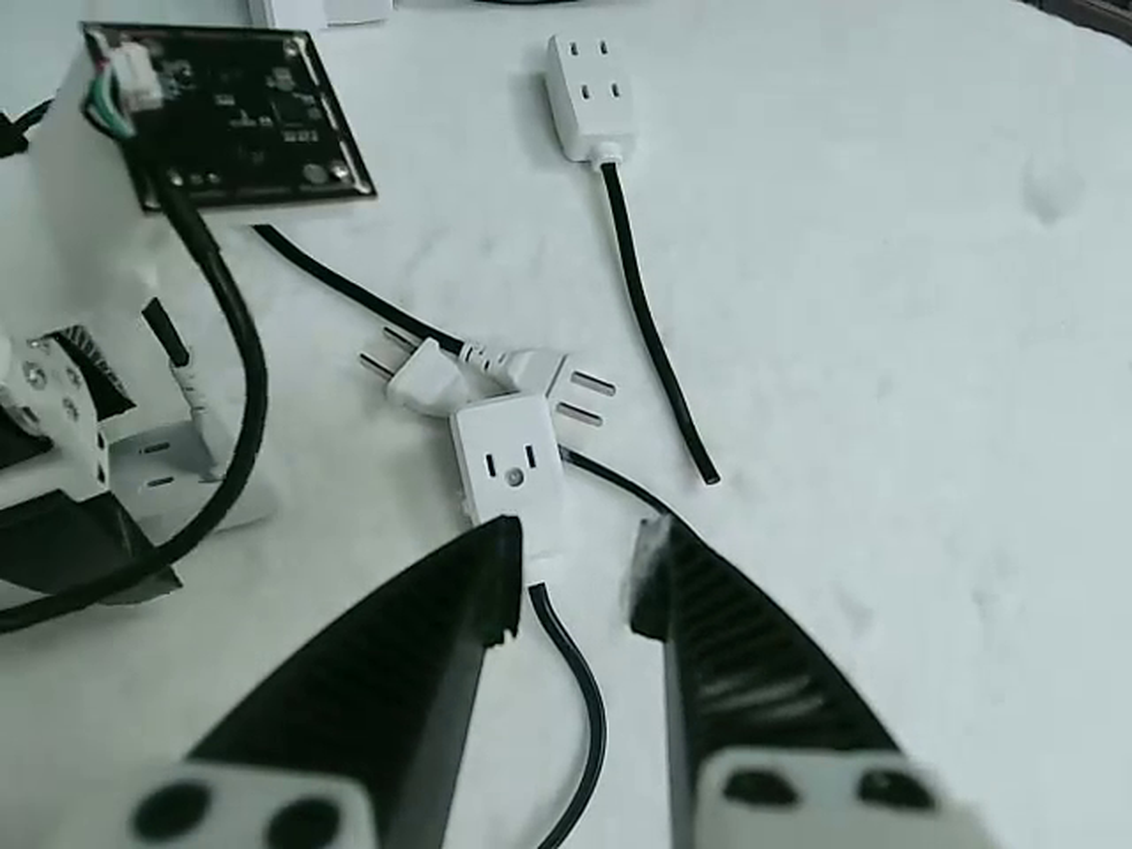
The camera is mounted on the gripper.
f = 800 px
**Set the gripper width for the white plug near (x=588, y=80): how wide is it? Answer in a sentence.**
I'd put it at 1.2 in.

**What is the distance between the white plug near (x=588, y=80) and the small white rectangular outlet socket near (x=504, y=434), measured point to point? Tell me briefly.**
Somewhere around 5.8 in.

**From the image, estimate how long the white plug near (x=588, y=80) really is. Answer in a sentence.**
That's around 1.9 in.

